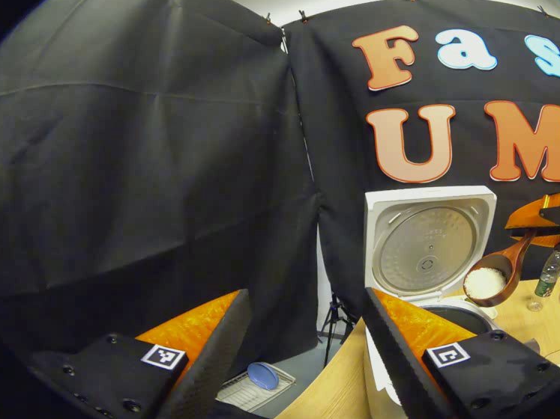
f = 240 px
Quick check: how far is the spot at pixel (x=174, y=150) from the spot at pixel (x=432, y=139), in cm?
Roughly 82.4 cm.
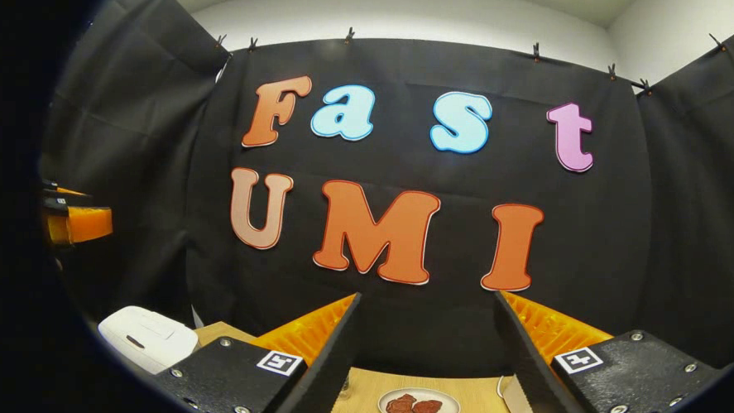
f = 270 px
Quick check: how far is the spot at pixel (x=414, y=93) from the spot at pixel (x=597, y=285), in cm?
Roughly 99.7 cm.
